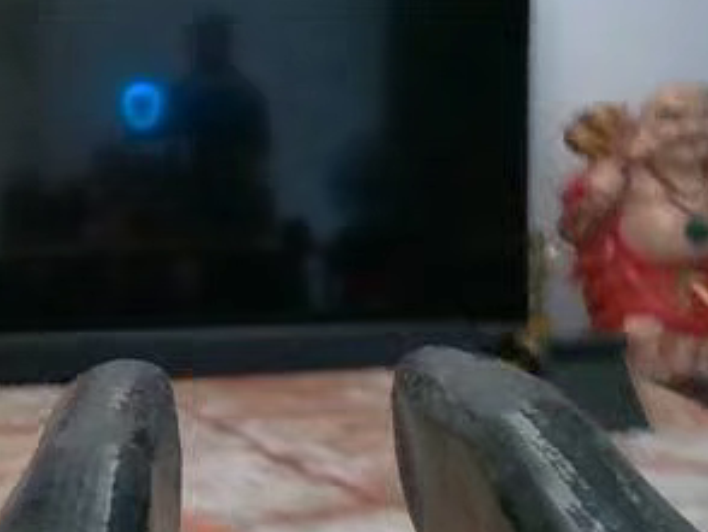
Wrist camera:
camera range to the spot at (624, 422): 29.0 inches
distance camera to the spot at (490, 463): 3.0 inches
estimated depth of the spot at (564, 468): 2.9 inches
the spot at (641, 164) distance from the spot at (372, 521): 44.1 inches
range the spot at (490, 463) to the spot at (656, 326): 59.4 inches
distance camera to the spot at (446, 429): 3.3 inches
